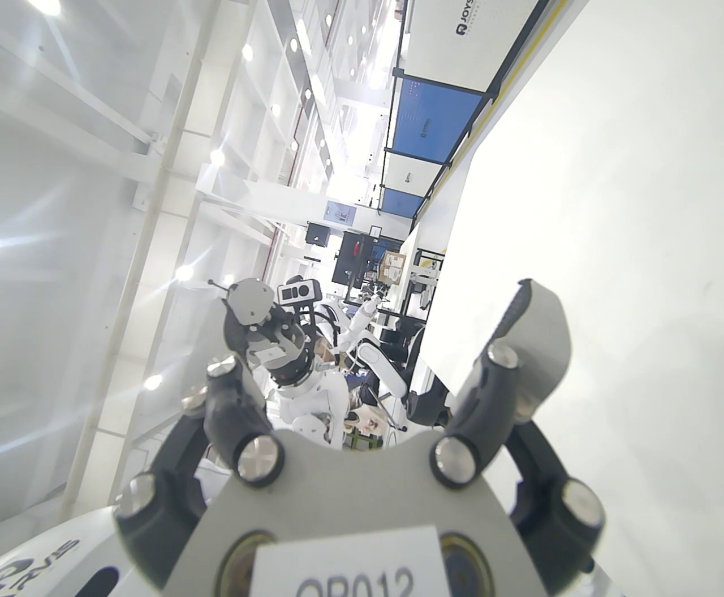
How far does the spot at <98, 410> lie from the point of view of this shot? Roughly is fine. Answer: ~3.76m
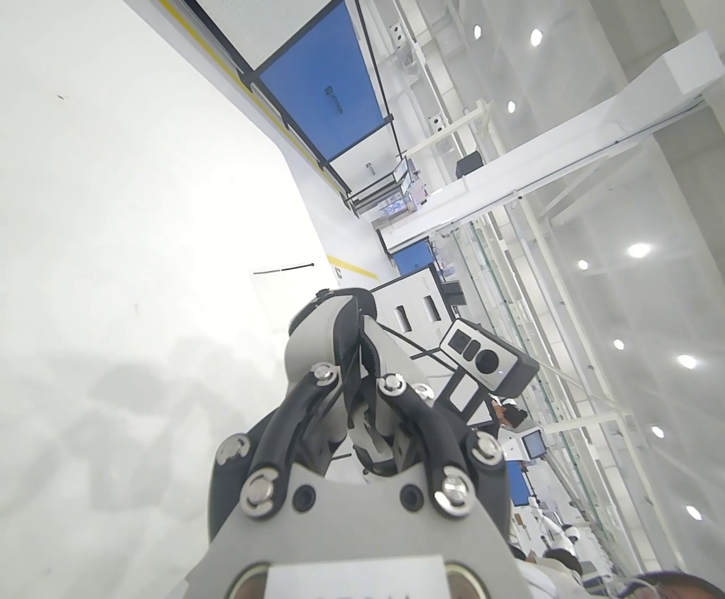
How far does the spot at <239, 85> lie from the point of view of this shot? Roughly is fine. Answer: ~1.75m
